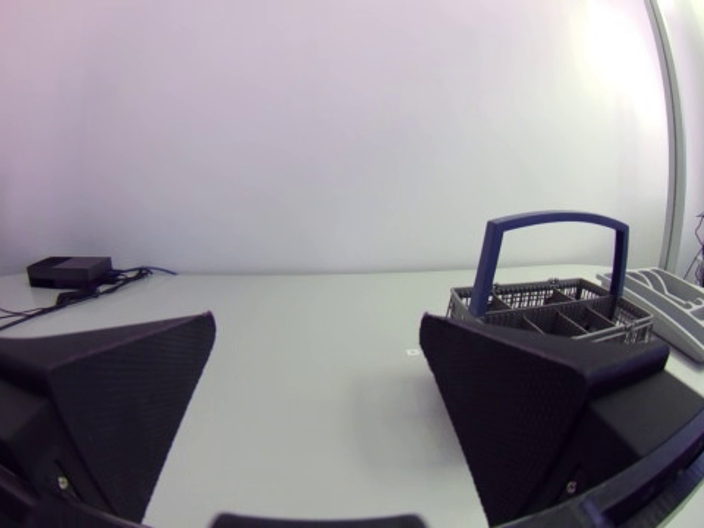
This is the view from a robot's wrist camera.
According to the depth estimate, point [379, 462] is 27 centimeters from the camera.
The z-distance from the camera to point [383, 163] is 77 centimeters.
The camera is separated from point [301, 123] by 72 centimeters.
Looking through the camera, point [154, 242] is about 75 centimeters away.
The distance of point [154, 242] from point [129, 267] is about 11 centimeters.
